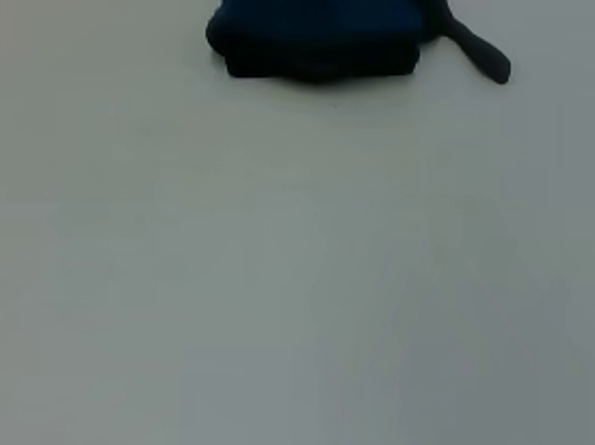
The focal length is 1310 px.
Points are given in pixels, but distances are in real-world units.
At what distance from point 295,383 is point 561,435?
103mm

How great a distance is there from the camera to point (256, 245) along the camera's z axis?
543mm

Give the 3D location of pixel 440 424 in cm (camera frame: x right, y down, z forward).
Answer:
(5.4, 7.7, 50.0)

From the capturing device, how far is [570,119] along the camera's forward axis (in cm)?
57.2

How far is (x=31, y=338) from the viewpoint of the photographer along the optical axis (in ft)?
1.718

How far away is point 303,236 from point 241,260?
2.8cm

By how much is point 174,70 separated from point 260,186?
75 millimetres

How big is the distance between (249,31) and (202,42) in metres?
0.030

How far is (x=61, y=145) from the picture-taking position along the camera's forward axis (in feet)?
1.873

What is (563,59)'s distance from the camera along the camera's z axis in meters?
0.589

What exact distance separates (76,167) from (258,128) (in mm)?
80

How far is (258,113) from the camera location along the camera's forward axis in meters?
0.577

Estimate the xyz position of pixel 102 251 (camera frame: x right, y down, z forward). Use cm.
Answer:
(-8.0, 1.2, 54.3)

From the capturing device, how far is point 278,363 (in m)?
0.514

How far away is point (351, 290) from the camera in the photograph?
20.90 inches

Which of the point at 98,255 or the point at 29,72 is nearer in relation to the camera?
the point at 98,255

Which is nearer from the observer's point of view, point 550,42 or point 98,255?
point 98,255

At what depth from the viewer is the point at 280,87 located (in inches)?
23.02

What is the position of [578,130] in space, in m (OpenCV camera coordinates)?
(0.122, -0.040, 0.568)

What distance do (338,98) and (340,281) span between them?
0.093m

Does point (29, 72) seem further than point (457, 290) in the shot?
Yes
